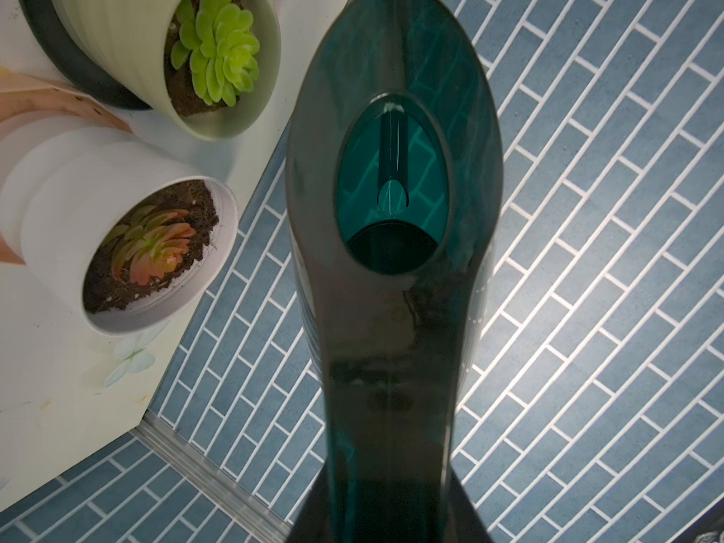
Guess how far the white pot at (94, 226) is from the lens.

181 millimetres.

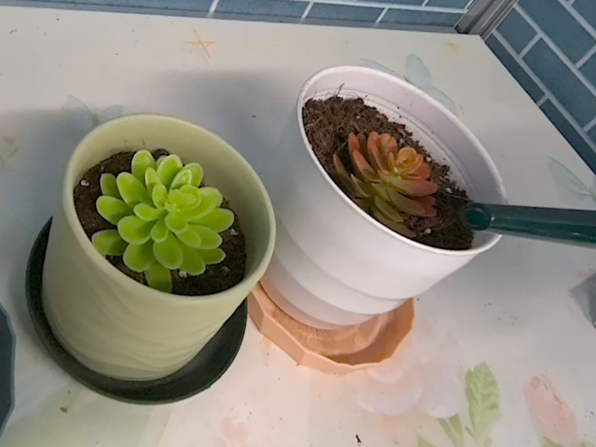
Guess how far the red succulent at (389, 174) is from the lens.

305 millimetres.

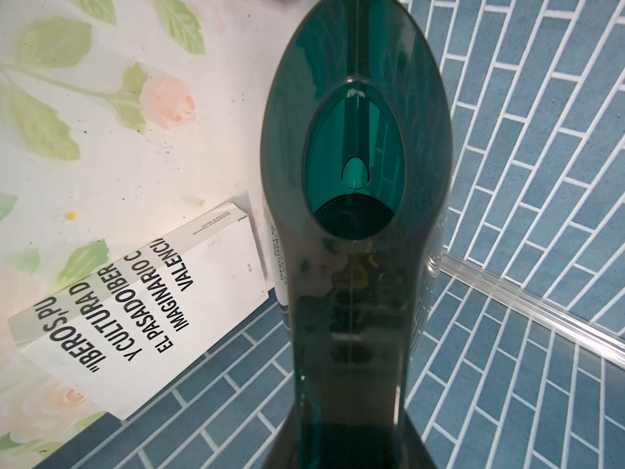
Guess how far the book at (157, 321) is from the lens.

323 millimetres.

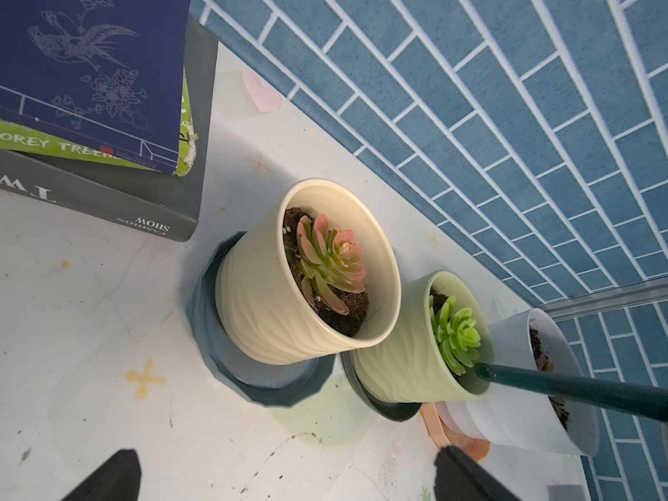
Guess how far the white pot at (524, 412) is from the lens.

289 millimetres.

